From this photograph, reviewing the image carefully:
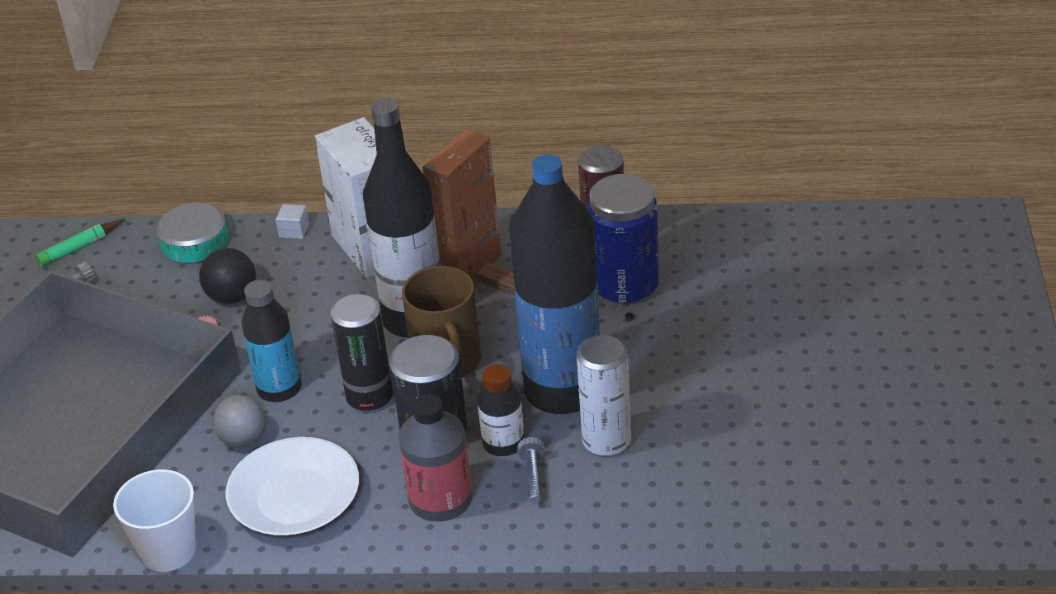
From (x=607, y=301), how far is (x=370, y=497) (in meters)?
0.395

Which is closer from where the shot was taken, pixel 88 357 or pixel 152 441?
pixel 152 441

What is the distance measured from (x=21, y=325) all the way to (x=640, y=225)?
2.393ft

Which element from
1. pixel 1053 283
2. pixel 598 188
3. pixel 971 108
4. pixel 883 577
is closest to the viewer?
pixel 883 577

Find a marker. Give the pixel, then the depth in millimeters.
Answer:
(75,242), 2264 millimeters

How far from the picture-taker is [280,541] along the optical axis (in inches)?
74.16

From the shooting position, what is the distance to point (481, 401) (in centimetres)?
191.8

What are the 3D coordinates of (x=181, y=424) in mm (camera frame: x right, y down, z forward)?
(-382, 141, 2003)

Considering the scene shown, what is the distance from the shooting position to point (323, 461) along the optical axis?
1.952 metres

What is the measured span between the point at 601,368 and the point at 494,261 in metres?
0.382

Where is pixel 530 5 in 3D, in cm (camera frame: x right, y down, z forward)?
(0.6, -63.1, 393.1)

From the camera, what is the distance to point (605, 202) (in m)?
2.056

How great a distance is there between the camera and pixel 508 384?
190.6 centimetres

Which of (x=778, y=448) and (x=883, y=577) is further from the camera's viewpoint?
(x=778, y=448)

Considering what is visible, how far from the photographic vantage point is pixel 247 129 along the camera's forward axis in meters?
3.645

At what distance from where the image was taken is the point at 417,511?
74.56 inches

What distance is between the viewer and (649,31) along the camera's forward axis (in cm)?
382.2

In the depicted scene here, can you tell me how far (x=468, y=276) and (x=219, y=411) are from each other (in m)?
0.311
